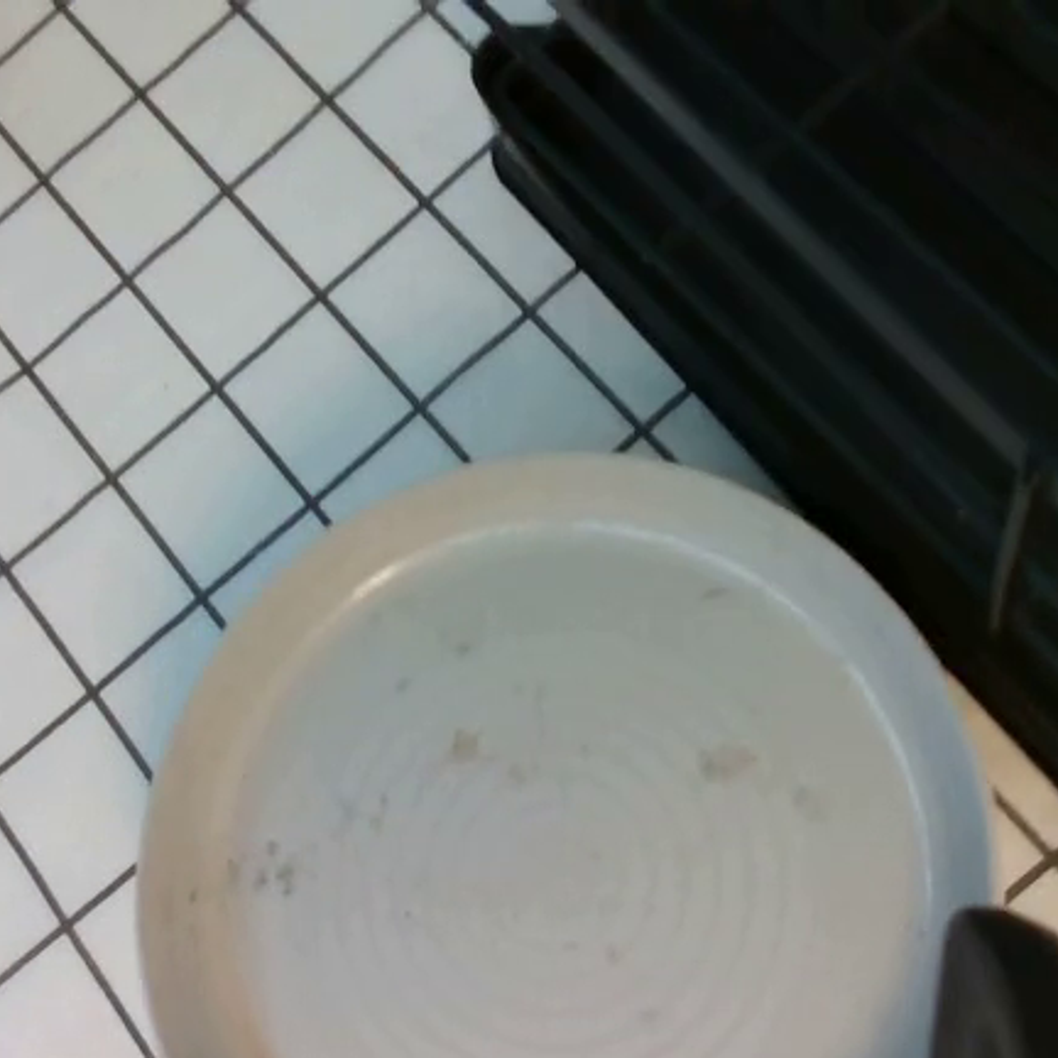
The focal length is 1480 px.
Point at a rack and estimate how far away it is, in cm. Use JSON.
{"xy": [919, 243], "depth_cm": 39.0}
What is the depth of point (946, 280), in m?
0.387
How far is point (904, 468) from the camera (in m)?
0.373
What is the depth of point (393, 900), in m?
0.364
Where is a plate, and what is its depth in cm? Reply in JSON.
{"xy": [554, 809], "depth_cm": 36.3}
